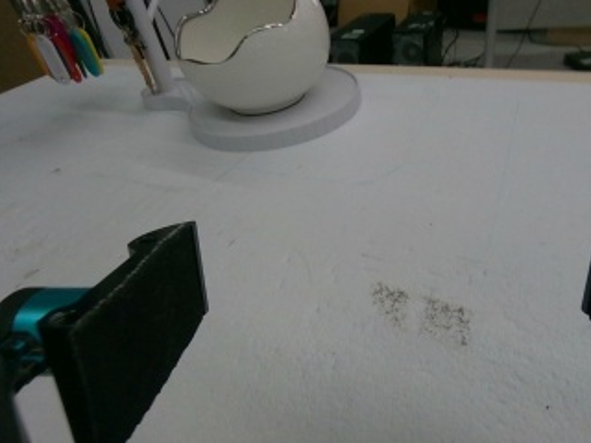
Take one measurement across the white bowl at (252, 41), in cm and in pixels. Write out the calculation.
Real span: about 13.1 cm
Opposite edges: (178, 57), (327, 57)
Span in pixels = 327 - 178 = 149 px
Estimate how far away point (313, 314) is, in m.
0.200
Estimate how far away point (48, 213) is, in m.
0.301
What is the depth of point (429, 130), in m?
0.330
